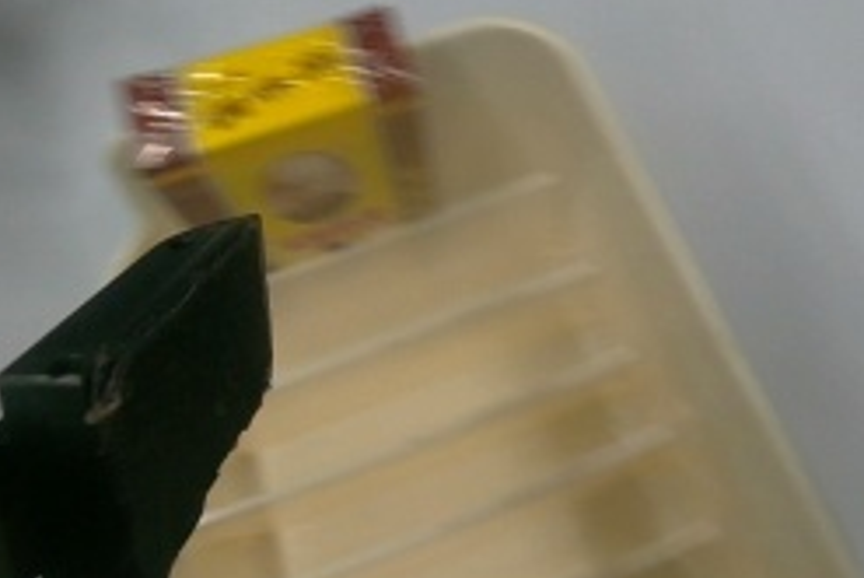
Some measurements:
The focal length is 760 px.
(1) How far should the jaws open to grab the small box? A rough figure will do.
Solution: 2 inches
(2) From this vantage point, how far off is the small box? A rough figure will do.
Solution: 6 inches
